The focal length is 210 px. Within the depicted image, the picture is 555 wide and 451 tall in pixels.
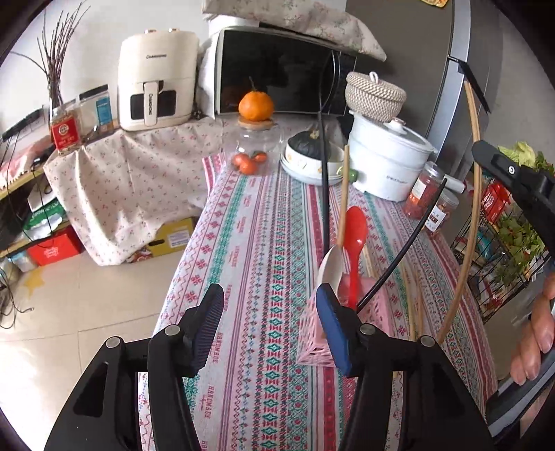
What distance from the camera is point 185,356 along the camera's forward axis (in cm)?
6.5

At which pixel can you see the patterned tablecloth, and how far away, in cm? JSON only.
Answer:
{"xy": [263, 229], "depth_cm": 38.4}

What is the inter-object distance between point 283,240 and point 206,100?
0.488 metres

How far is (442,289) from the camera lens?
32.0cm

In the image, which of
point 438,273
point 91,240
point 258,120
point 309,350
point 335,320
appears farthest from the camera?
point 91,240

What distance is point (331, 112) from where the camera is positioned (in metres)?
0.645

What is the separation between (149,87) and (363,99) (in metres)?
0.535

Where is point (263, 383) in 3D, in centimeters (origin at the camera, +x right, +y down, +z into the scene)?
(-0.9, 17.4, 20.4)

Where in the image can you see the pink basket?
(313, 342)

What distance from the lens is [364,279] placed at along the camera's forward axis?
20.7cm

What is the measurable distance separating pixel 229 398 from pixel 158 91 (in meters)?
0.614

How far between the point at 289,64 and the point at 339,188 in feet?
1.300

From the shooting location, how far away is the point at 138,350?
0.064m

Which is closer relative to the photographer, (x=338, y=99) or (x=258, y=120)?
(x=258, y=120)

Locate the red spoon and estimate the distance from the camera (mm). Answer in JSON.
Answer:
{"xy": [354, 239], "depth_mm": 189}

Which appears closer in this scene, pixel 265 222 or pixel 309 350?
pixel 309 350

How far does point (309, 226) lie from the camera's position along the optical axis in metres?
0.407

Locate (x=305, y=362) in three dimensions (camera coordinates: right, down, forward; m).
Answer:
(0.041, 0.151, 0.217)

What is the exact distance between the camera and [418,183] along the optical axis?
16.97 inches

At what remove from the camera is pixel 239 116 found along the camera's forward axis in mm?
455
